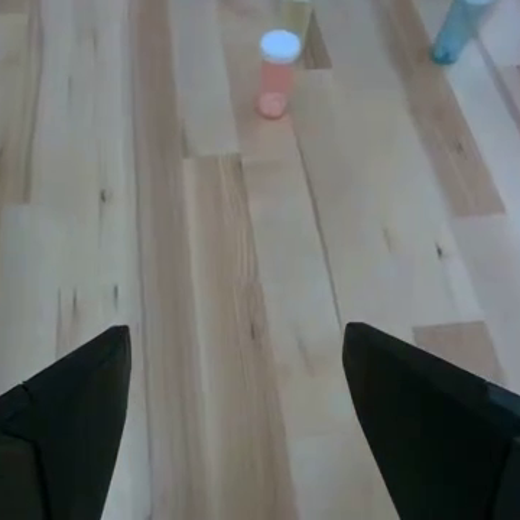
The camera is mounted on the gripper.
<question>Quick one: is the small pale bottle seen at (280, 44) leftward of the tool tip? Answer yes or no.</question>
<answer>no</answer>
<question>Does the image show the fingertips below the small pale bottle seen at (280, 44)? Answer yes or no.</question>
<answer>Yes.</answer>
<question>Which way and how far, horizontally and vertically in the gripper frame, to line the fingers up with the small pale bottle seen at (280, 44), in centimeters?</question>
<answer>The gripper should go 4.8 centimeters to the right and 8.9 centimeters up.</answer>
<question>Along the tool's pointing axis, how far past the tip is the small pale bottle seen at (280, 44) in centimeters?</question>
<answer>25.1 centimeters from the fingertips.</answer>
